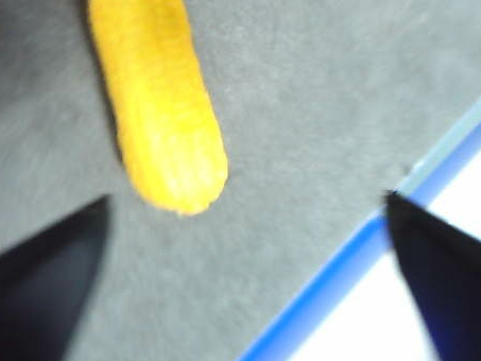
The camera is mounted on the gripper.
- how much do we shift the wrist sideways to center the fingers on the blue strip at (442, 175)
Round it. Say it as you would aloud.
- Right thirteen centimetres.
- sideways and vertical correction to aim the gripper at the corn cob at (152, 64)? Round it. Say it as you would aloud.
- Left four centimetres, up two centimetres.
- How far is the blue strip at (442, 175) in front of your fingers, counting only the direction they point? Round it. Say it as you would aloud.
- Eighteen centimetres.
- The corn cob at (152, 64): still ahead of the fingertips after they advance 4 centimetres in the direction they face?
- Yes.
